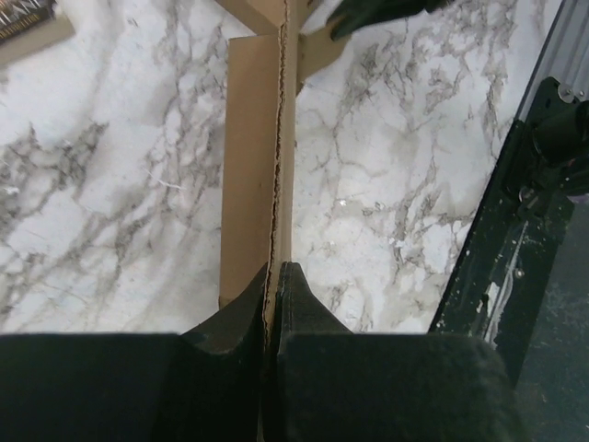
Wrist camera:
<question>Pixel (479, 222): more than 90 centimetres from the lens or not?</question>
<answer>No.</answer>
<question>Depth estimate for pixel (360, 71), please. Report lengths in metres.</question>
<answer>0.408</answer>
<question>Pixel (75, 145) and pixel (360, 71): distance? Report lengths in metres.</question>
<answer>0.300</answer>
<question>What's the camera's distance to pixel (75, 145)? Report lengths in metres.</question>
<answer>0.305</answer>
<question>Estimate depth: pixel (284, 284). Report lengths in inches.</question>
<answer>4.5</answer>
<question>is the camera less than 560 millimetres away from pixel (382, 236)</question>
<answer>Yes.</answer>
